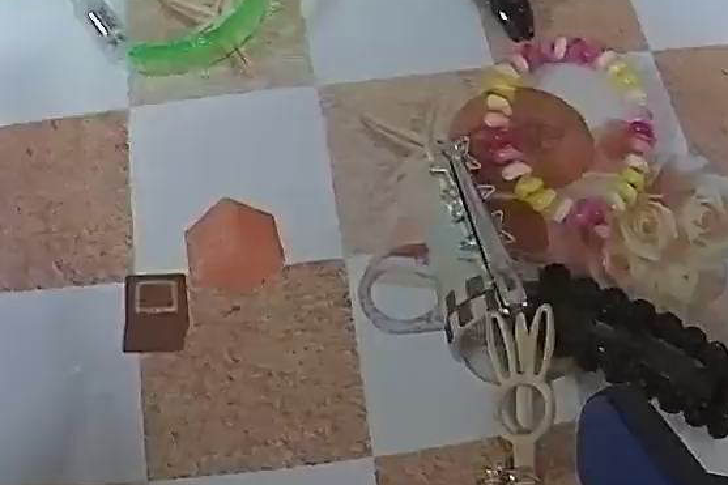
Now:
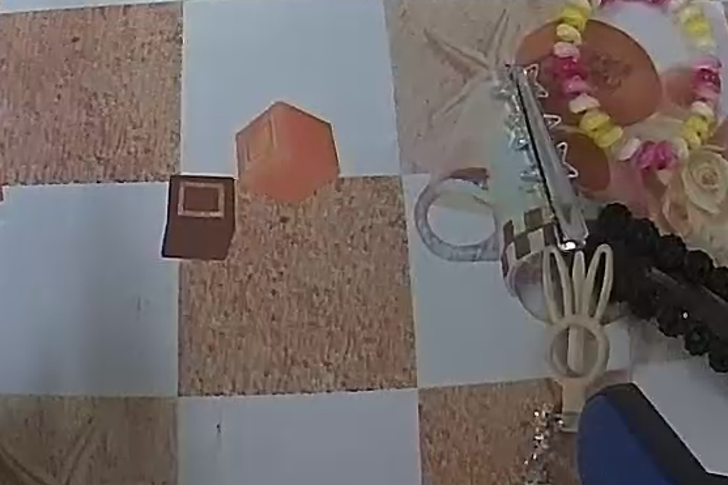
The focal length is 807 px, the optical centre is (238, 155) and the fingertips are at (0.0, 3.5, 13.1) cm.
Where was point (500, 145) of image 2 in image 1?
[437, 219]
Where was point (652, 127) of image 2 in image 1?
[586, 185]
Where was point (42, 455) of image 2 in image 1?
out of view
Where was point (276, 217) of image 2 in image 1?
[228, 307]
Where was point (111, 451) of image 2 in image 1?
out of view
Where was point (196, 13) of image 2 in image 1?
[141, 119]
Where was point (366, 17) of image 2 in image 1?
[302, 109]
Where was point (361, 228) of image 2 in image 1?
[309, 311]
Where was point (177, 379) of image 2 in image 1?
[145, 466]
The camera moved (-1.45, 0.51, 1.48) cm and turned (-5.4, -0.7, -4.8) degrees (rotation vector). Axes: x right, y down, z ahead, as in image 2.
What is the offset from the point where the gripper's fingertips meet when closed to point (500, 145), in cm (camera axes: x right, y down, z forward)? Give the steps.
Same point in image 1: (437, 219)
Lens distortion: too large to triangulate
Depth by eye ≈ 24.1 cm
Right of the camera ≈ 8.1 cm
Down from the camera ≈ -0.3 cm
Offset = (right, down, depth) - fingertips = (8.1, -0.3, 24.1) - (0.0, 3.5, 13.1) = (8.1, -3.8, 11.0) cm
If I closed now, would that point be between the fingertips? no
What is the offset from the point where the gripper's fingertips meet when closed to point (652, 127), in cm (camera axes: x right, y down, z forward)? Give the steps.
Same point in image 1: (586, 185)
Lens distortion: too large to triangulate
Depth by eye ≈ 24.1 cm
Right of the camera ≈ 13.6 cm
Down from the camera ≈ -0.9 cm
Offset = (right, down, depth) - fingertips = (13.6, -0.9, 24.1) - (0.0, 3.5, 13.1) = (13.6, -4.4, 11.0) cm
If I closed now, would that point be between the fingertips? no
